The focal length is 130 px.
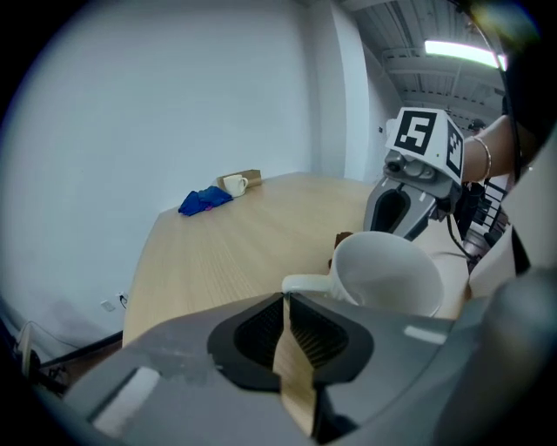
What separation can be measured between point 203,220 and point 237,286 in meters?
0.323

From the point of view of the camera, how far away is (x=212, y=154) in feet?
2.111

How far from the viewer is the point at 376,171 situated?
1.374 meters

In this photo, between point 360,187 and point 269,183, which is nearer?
point 360,187

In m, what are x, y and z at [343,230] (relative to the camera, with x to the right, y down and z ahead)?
(0.147, 0.014, 0.287)

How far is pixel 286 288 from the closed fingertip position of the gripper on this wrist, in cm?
0.5

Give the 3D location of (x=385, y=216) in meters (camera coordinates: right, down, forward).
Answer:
(0.156, -0.012, 0.165)

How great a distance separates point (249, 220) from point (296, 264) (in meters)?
0.213

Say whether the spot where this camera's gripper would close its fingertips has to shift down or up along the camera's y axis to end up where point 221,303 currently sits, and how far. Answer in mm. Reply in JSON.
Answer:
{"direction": "down", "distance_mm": 62}

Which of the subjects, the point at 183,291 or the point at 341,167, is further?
the point at 341,167

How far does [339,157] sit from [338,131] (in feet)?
0.765

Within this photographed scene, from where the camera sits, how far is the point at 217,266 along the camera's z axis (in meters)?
0.230

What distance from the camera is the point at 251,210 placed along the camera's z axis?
1.455ft

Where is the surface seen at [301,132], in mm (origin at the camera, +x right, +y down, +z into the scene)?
(170, -725, 909)

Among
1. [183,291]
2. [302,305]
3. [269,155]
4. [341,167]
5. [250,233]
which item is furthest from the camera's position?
[341,167]

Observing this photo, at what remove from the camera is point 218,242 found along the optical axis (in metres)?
0.298

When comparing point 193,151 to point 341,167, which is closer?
point 193,151

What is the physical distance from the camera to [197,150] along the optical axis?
0.587m

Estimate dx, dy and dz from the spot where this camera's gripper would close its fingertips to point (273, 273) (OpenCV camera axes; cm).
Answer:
(-1.8, 2.7, 9.6)

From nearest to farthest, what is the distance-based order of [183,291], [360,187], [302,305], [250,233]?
1. [302,305]
2. [183,291]
3. [250,233]
4. [360,187]

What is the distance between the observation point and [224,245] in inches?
11.27

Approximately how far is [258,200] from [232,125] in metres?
0.522

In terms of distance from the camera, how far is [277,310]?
3.74 inches

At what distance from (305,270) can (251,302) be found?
5.31 inches

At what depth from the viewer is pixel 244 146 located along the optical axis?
72.8cm

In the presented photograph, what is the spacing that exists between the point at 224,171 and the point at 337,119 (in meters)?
1.023

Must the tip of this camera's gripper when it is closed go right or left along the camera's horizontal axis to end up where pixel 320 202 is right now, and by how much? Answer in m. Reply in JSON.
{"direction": "right", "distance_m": 0.134}
